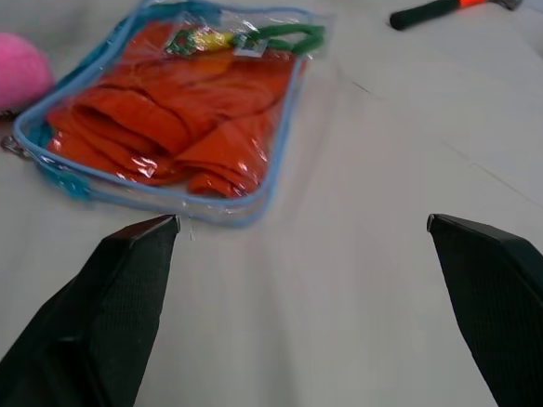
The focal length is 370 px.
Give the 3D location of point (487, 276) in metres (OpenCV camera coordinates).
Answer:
(0.044, 0.015, 0.074)

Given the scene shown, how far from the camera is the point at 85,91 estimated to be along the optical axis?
27.3 cm

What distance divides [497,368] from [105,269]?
0.077m

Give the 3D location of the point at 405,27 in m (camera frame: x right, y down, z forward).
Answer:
(0.181, -0.238, 0.485)

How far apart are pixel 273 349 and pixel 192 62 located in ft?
0.791

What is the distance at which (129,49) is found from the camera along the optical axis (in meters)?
0.328

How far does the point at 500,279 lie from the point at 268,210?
20.9 centimetres

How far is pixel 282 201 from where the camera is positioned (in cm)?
28.2

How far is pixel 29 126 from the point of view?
0.825 feet

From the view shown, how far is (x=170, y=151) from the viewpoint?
26.3 centimetres

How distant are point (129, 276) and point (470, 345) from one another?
0.074m

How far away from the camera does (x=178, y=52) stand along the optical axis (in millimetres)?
324

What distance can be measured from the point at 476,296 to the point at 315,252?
0.587 ft

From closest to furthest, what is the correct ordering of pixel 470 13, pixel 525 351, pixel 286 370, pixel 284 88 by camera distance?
1. pixel 525 351
2. pixel 286 370
3. pixel 284 88
4. pixel 470 13

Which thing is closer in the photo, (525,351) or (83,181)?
(525,351)

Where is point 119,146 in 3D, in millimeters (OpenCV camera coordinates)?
(-108, -41, 261)

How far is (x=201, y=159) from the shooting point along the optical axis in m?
0.253

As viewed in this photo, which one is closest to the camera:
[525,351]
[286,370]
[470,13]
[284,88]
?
[525,351]

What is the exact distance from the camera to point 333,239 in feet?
0.865

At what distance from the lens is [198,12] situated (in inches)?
14.09

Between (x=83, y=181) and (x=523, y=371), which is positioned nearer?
(x=523, y=371)

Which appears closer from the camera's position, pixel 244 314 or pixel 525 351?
pixel 525 351

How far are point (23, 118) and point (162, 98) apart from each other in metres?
0.094
